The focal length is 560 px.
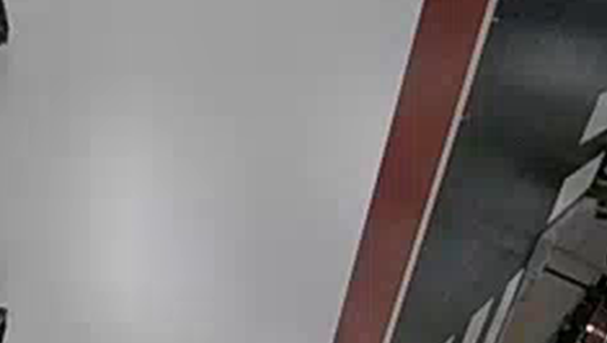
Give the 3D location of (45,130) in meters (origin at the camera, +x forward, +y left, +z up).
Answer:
(0.236, 0.115, 0.019)

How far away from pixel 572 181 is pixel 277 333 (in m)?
6.847

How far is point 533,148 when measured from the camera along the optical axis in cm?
463.9

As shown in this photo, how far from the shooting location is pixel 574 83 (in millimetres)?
4880

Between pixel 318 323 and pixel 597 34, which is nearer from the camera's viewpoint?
pixel 318 323

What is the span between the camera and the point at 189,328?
0.384 m

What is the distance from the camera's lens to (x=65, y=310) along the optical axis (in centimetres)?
28.5

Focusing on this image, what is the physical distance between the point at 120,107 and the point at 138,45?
31 millimetres

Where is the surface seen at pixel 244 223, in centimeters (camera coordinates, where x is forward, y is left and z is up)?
(38.9, 4.2, -3.6)

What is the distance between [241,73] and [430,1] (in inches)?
85.31

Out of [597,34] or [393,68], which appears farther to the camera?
[597,34]

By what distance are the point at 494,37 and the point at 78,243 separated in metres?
3.081

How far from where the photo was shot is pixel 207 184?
0.342m

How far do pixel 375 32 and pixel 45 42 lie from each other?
0.271 meters

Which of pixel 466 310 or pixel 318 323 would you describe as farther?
pixel 466 310

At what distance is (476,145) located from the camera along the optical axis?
348.9 cm

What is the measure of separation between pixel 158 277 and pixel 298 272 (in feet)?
0.556

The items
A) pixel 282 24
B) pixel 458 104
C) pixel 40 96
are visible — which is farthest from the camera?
pixel 458 104

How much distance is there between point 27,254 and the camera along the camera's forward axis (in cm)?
25.2

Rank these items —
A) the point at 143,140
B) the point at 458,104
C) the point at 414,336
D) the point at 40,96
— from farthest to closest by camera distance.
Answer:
the point at 414,336 > the point at 458,104 > the point at 143,140 > the point at 40,96

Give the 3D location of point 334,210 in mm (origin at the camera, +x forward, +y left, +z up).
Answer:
(491, -25, -33)

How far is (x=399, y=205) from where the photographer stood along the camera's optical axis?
2.877m

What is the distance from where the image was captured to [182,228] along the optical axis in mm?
338
